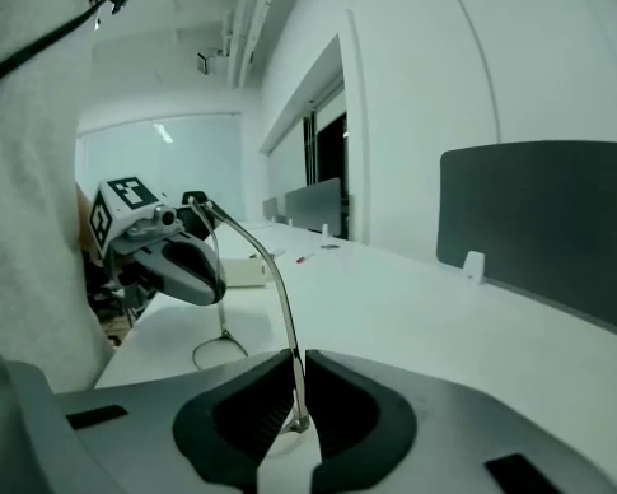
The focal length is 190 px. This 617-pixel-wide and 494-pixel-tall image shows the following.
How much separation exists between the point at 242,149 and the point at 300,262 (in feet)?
9.076

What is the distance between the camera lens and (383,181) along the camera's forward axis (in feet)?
2.258

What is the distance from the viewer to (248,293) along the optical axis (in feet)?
1.061

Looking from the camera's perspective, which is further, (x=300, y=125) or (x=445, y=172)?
(x=300, y=125)

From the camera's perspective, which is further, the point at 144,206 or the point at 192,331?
the point at 192,331

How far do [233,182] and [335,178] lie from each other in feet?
7.659

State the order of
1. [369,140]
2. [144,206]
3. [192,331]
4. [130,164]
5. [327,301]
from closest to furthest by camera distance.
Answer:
[144,206]
[192,331]
[327,301]
[369,140]
[130,164]

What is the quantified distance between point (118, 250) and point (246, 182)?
2.852 meters

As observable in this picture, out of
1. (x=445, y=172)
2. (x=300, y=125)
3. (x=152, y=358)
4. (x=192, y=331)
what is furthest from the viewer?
(x=300, y=125)

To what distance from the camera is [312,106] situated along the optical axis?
1417 mm

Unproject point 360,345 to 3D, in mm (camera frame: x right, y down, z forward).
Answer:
(57, 105, 190)

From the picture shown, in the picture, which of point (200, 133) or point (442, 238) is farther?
point (200, 133)

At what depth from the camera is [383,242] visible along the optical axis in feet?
2.386

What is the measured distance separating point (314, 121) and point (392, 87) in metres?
1.089

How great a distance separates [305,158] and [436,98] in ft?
4.471

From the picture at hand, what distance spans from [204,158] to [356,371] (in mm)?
3132

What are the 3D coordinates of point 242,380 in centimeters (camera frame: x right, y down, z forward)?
(-2.6, 5.2, 6.4)

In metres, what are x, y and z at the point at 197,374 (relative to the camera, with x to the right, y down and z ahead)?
(-0.044, 0.051, 0.061)

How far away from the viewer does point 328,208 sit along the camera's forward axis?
883 millimetres

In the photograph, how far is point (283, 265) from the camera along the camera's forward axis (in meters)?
0.487

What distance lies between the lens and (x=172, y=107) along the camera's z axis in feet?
6.949

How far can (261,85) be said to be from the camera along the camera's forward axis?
247.8 cm

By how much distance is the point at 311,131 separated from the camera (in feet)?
5.099
